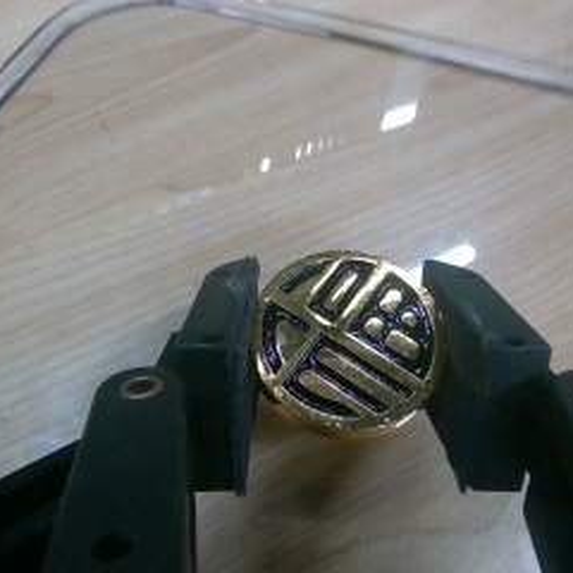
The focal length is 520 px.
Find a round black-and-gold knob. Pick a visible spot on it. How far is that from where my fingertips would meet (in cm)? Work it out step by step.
Where the fingertips would meet: at (335, 321), depth ~ 11.4 cm
Round black-and-gold knob: at (344, 335), depth ~ 8.4 cm
Ahead = object depth - fingertip depth = 8.4 - 11.4 = -3.0 cm
Right of the fingertips ~ -0.1 cm
Down from the fingertips ~ 0.0 cm
Straight-line distance = sqrt(ahead**2 + right**2 + down**2) = sqrt((-3.0)**2 + (-0.1)**2 + 0.0**2) = 3.0 cm
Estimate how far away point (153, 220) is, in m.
0.139
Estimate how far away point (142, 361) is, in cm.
11.9
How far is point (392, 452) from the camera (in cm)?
11.0
